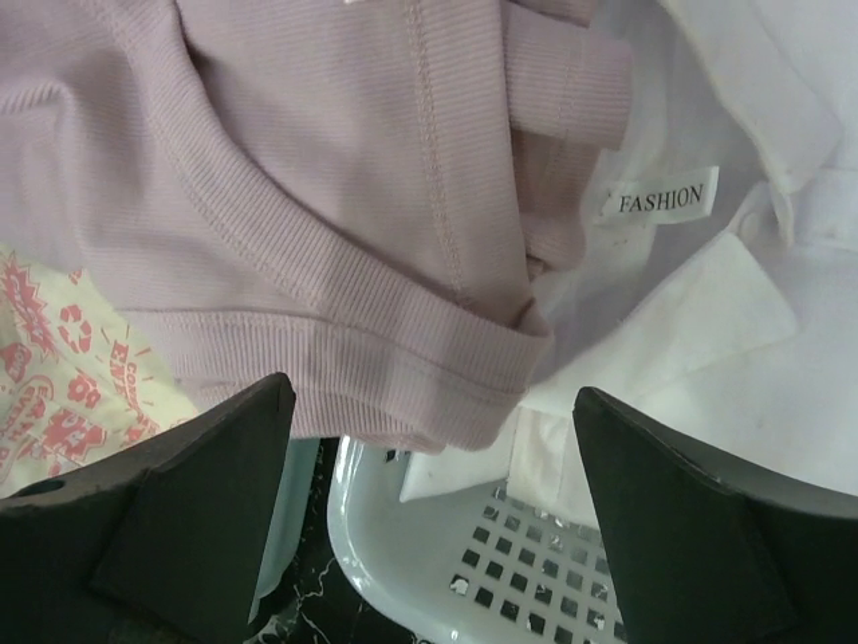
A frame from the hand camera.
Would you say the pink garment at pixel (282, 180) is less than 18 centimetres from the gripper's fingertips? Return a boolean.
True
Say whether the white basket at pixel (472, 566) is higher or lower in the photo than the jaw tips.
Lower
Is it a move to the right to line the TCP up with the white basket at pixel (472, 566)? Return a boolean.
True
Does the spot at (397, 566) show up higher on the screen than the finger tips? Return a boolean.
False
